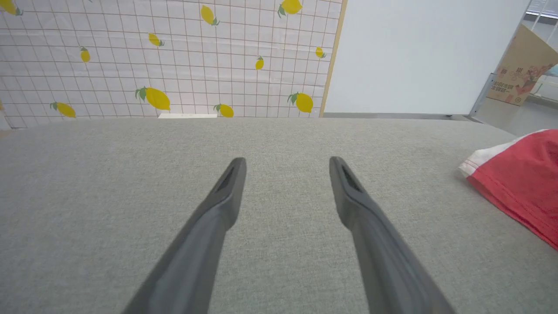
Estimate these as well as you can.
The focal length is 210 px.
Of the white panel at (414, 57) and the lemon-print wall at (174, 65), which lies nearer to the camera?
The lemon-print wall is closer.
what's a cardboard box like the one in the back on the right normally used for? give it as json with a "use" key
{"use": "storing or shipping things"}
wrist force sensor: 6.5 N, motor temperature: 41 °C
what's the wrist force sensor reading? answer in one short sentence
the wrist force sensor reads 6.5 N.
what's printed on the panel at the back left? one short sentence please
it has yellow lemons with green leaves over a grid of thin dark lines.
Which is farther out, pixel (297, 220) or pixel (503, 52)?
Pixel (503, 52) lies farther out.
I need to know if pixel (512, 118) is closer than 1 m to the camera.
no
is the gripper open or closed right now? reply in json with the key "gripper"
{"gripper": "open"}
